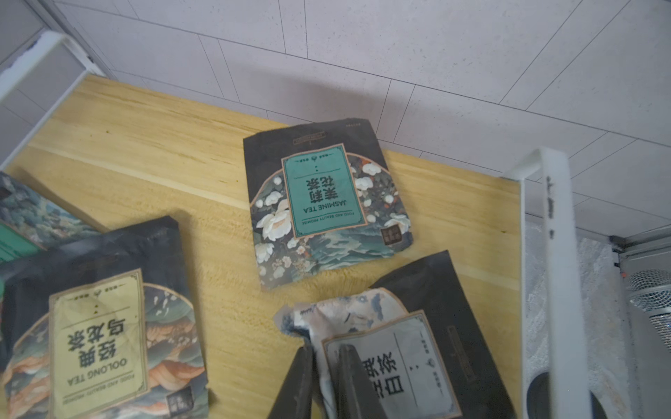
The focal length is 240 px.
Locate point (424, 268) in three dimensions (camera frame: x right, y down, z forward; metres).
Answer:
(0.048, 0.021, 0.112)

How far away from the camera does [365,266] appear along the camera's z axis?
0.117m

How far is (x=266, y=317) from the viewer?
0.109m

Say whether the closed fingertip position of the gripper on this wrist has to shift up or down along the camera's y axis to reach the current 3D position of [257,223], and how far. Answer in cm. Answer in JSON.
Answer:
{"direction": "up", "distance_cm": 5.0}

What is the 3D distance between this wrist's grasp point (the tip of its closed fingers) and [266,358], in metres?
0.028

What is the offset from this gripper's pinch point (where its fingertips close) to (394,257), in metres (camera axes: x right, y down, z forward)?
(0.034, -0.034, 0.023)

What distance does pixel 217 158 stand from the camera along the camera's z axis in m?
0.139

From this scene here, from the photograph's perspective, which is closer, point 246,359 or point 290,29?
point 246,359

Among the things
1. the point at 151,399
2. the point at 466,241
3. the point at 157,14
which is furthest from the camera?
the point at 157,14

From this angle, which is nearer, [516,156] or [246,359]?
[246,359]

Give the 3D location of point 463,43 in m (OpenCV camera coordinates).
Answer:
(0.172, -0.207, 0.291)

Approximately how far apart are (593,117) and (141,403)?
20.73 inches

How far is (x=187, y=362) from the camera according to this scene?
102 millimetres

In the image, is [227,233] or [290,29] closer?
[227,233]

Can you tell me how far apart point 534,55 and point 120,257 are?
43.4 centimetres

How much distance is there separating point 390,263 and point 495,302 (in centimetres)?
5.2

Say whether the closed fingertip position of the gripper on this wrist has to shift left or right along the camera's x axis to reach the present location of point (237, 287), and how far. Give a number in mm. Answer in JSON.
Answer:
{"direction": "left", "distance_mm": 43}

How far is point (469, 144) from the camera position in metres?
0.414

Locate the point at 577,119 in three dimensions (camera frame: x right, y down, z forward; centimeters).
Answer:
(34.9, -13.2, 32.4)

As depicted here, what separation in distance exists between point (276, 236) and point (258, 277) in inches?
0.79

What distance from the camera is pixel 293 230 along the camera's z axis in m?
0.117

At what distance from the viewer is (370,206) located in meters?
0.123

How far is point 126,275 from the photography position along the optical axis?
0.111 meters

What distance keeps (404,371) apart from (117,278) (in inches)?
5.23

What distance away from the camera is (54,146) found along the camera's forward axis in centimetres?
14.2

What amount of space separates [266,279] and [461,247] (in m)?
0.100

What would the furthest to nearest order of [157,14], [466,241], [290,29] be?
[157,14] → [290,29] → [466,241]
